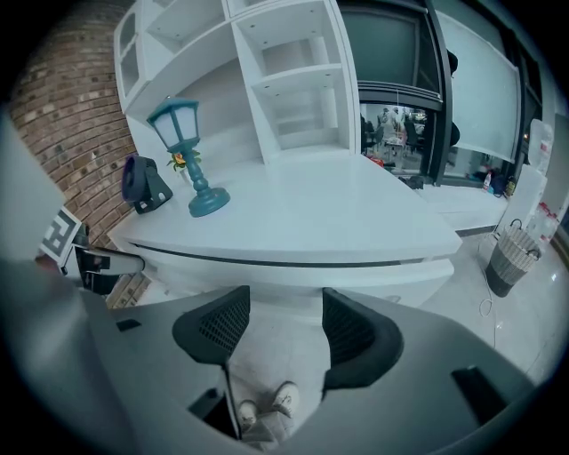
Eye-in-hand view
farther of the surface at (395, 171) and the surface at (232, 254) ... surface at (395, 171)
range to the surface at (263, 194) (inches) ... 8.2
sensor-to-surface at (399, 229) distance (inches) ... 3.9
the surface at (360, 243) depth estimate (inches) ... 3.8
